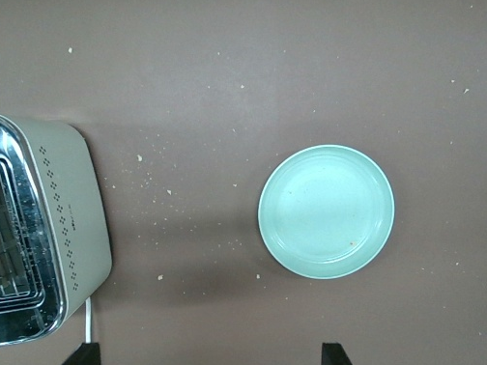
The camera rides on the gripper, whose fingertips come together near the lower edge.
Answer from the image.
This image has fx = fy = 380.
- nearest fingertip candidate the blue plate @ (326, 205) vs the toaster: the toaster
